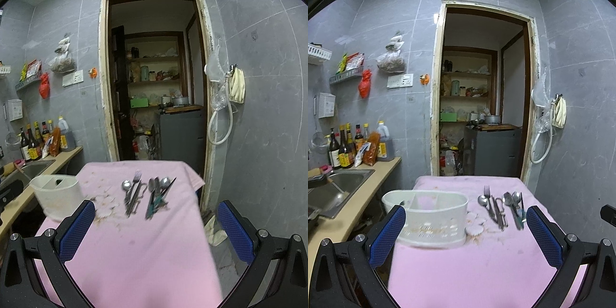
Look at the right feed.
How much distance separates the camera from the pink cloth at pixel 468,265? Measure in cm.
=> About 24.7 cm from the camera.
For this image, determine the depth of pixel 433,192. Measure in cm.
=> Roughly 32.1 cm from the viewpoint.
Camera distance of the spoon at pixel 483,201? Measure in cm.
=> 48.2 cm or so.
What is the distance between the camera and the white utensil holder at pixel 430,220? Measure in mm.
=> Estimated at 262 mm.
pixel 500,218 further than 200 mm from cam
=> yes
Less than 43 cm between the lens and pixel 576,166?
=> no
